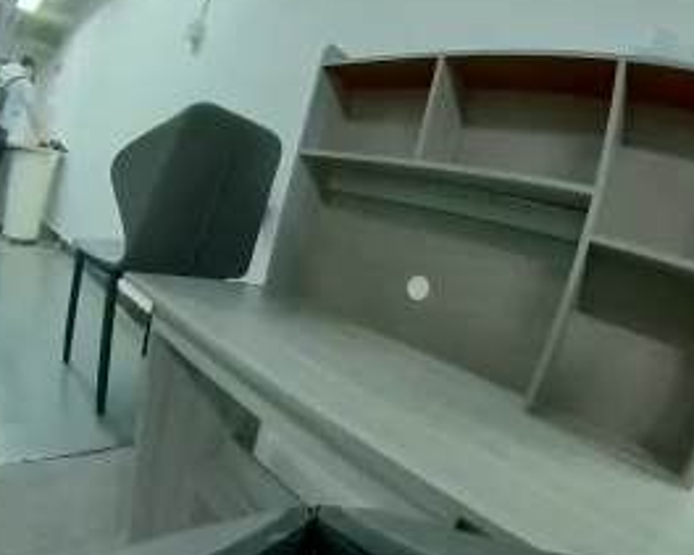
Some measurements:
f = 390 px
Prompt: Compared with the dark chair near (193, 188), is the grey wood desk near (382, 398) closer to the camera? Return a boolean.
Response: true

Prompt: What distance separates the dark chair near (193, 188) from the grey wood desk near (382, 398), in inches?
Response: 25.0 in

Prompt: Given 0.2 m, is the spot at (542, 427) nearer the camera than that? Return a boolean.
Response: false

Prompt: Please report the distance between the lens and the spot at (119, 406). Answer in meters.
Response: 0.966 m

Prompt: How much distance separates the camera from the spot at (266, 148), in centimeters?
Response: 95.2 cm

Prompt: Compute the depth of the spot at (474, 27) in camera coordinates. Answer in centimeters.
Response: 78.3 cm

